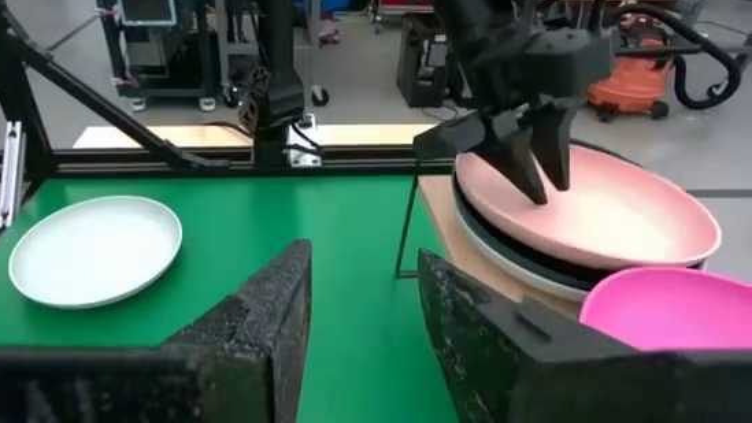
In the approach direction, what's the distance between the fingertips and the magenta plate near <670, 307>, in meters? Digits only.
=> 0.129
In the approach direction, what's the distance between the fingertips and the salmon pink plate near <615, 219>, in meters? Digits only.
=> 0.216
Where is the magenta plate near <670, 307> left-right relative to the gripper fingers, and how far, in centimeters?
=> right 20.6
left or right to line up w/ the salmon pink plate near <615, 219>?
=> right
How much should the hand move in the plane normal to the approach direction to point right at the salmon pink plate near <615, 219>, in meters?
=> right 0.224 and down 0.096
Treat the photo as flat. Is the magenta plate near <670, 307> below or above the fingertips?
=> below
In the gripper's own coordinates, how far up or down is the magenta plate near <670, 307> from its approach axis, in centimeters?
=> down 11.3
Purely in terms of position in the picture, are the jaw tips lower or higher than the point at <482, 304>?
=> higher
